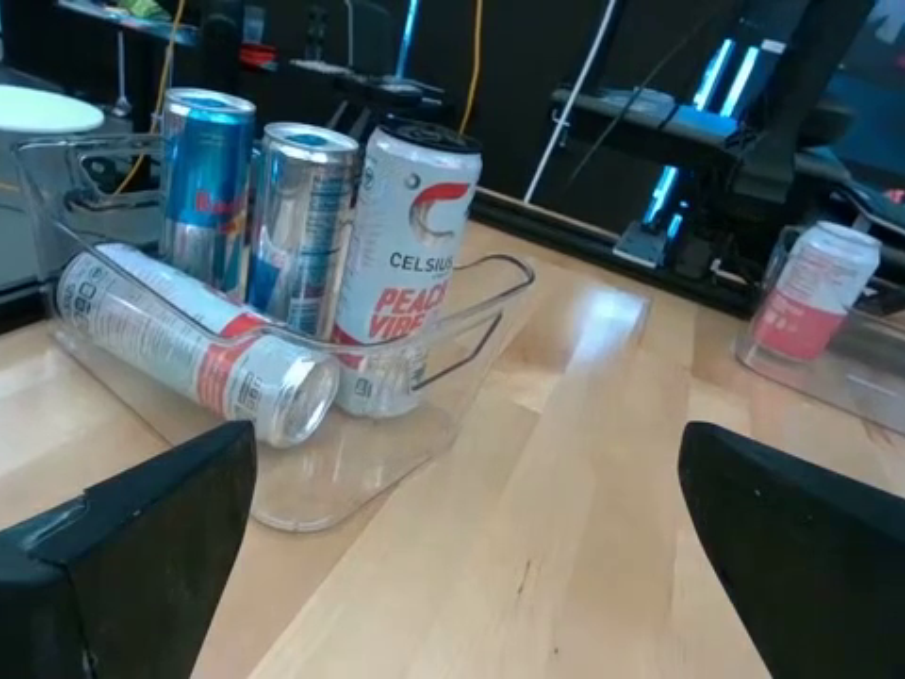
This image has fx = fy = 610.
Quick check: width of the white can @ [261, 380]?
The white can @ [261, 380]: about 5.3 cm.
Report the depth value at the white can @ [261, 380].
It's 28.9 cm away.
